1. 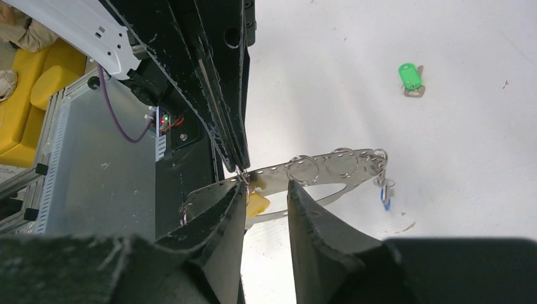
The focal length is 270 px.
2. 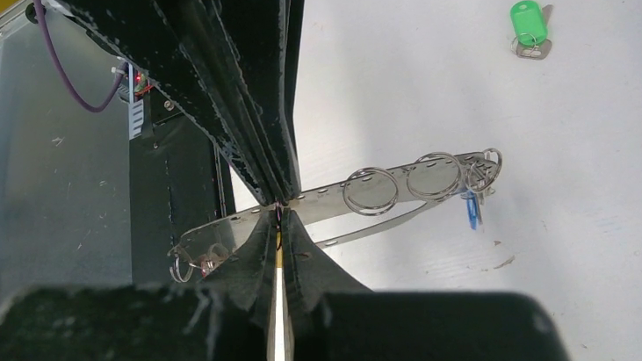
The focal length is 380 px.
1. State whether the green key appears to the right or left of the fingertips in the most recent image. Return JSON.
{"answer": "right"}
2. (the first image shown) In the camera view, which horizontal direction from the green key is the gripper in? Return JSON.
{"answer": "left"}
